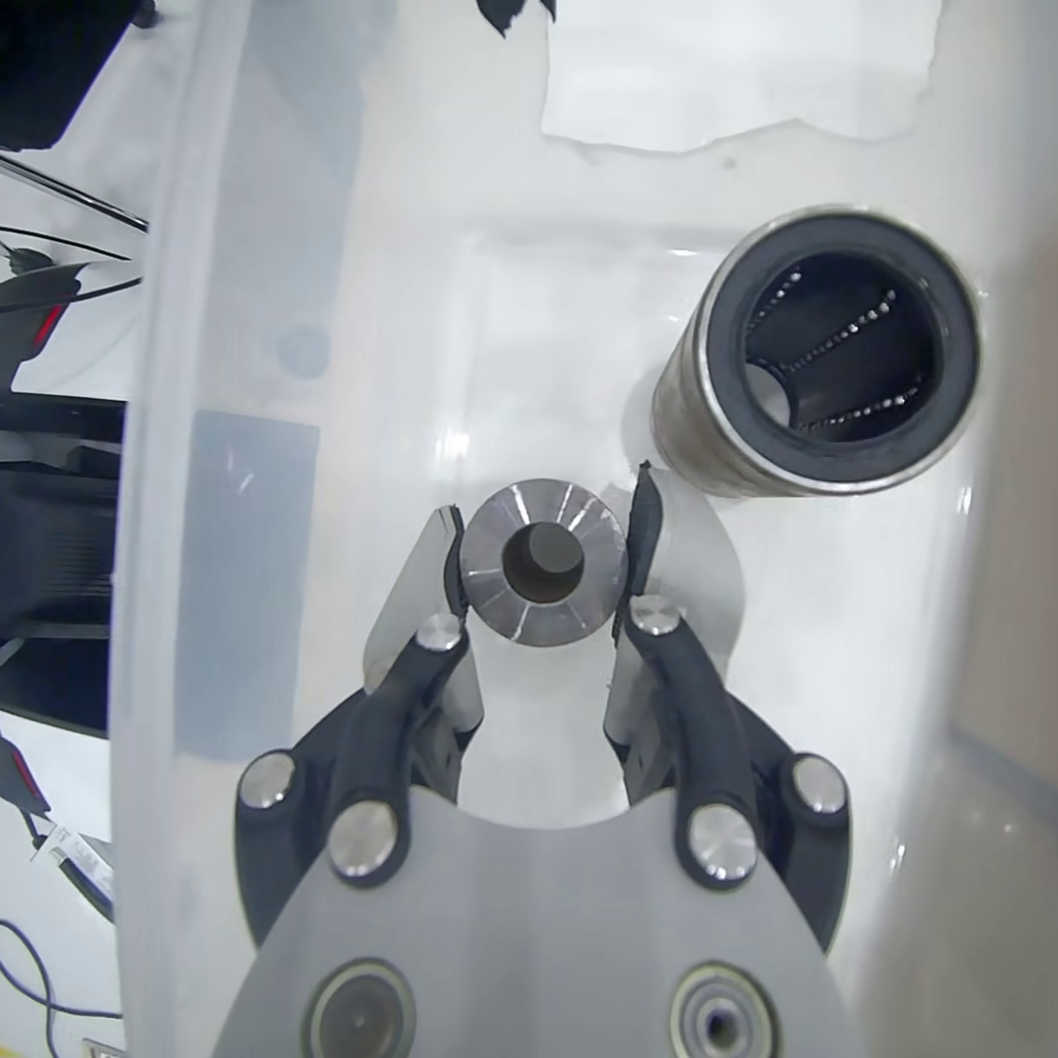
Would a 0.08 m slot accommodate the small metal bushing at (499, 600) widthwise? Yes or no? yes
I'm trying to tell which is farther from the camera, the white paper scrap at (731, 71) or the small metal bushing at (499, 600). the white paper scrap
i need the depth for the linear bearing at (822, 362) about 0.119 m
